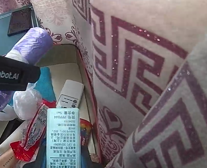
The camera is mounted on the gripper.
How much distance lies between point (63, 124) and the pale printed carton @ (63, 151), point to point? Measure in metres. 0.020
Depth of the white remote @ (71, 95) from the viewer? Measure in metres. 0.289
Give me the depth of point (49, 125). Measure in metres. 0.109
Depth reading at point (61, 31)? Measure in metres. 0.290
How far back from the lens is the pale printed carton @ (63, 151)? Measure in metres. 0.103
